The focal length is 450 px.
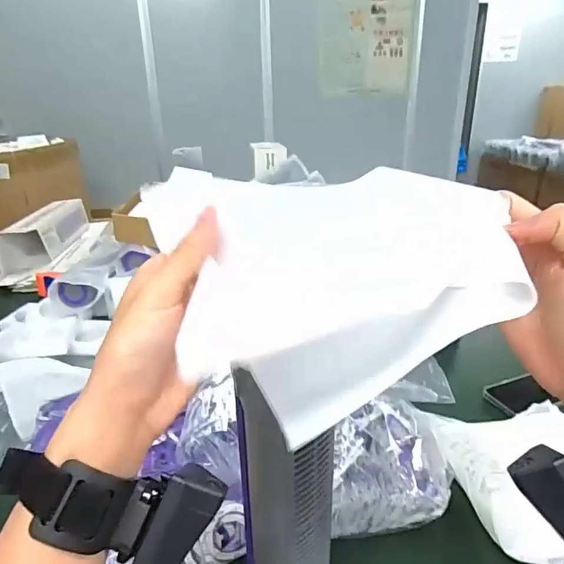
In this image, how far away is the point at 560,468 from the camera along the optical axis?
245 mm

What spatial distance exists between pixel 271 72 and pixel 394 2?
737 millimetres

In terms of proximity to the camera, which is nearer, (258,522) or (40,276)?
(258,522)

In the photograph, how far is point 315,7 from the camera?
2318 millimetres

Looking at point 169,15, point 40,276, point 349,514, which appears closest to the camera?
point 349,514

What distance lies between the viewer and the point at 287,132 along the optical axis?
8.312ft

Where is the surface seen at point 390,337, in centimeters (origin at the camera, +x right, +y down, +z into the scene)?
(6.0, 3.0, 24.5)

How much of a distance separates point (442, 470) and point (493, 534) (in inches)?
3.42

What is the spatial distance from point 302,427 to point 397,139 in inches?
101.01

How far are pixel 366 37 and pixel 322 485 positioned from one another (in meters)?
2.54

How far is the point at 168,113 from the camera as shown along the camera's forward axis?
2.40m

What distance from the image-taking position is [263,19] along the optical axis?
232.2 cm

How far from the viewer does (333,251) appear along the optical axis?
27.6 centimetres

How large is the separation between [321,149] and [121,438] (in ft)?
8.26

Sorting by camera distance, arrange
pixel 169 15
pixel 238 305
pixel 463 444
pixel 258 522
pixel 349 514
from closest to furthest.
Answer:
pixel 238 305 < pixel 258 522 < pixel 349 514 < pixel 463 444 < pixel 169 15

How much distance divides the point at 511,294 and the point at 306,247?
11.7cm

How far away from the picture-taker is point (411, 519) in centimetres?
53.5

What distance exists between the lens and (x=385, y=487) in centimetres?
53.1

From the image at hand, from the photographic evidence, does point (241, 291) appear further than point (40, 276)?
No

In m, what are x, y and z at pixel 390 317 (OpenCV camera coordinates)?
(0.060, 0.020, 0.249)

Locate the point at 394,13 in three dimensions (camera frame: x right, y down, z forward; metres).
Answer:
(0.599, -1.436, 2.385)

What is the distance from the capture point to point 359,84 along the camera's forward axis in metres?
2.47

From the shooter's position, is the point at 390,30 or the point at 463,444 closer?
the point at 463,444
